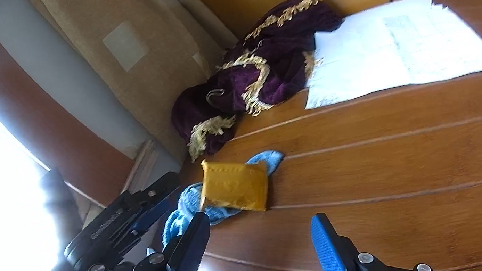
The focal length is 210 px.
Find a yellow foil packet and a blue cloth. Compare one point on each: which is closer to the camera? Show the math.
Yellow foil packet: pixel (236, 185), depth ≈ 23.2 cm
Blue cloth: pixel (178, 221), depth ≈ 27.4 cm
Depths: 23.2 < 27.4
Answer: yellow foil packet
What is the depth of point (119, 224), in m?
0.13
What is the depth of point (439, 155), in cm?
13.6
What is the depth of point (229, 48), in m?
0.50
